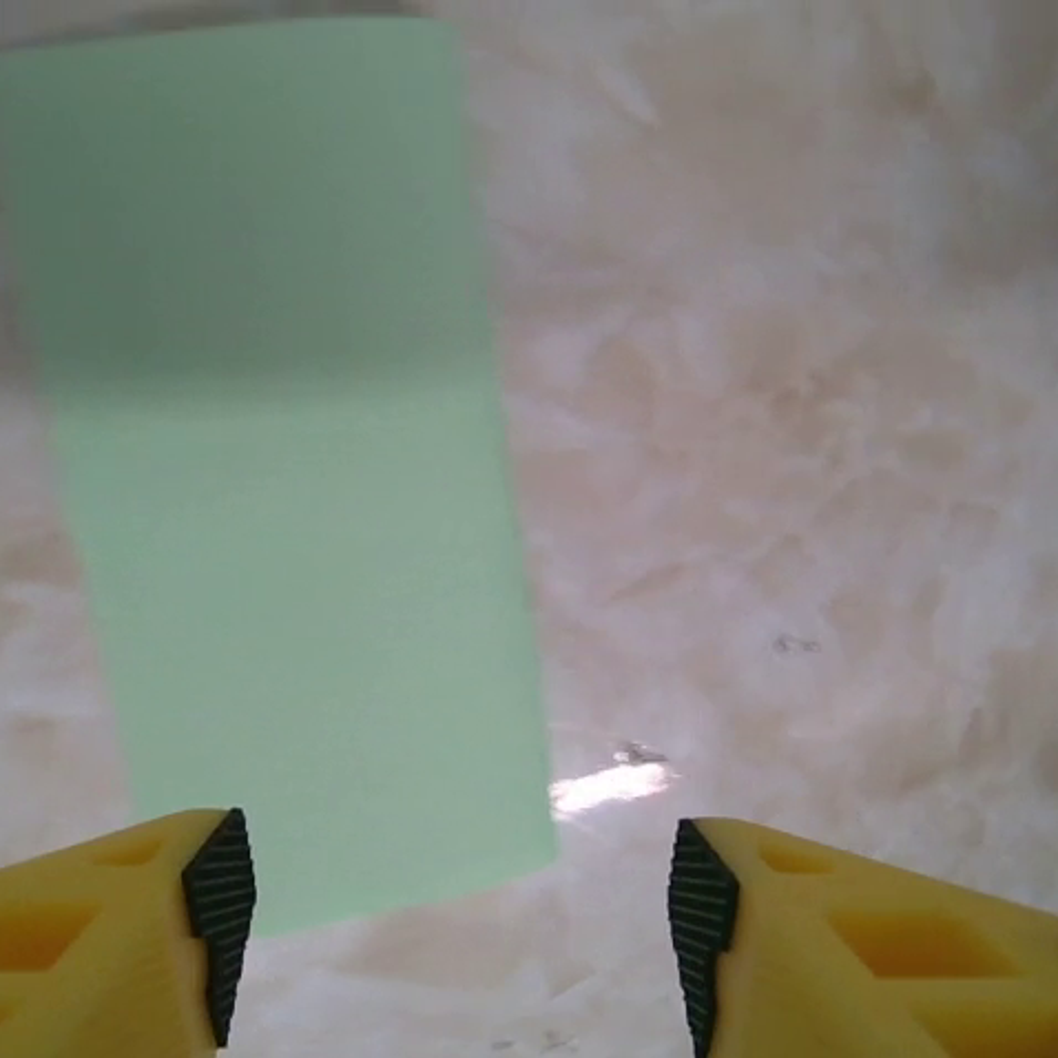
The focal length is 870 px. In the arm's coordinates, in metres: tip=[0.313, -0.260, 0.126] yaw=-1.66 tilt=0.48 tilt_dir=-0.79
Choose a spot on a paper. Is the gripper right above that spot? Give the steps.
Paper: at (282, 488)
Spot straight below the gripper: (303, 641)
Error right in the image ≈ -0.005 m
Error up in the image ≈ 0.035 m
Image right, in the arm's axes = (cos(yaw), sin(yaw)) = (cos(-1.66), sin(-1.66)) = (-0.089, -0.996)
Image up, in the arm's axes = (-sin(yaw), cos(yaw)) = (0.996, -0.089)
Move = error right × image right + error up × image up = -0.005 × (-0.089, -0.996) + 0.035 × (0.996, -0.089) = (0.035, 0.002) m
Target = tip + move = (0.313, -0.260) + (0.035, 0.002) = (0.348, -0.258) m
Distance to move = √(0.035² + 0.002²) = 0.035 m
Lined up (within 0.02 m)? 0.035 ≥ 0.02, so no
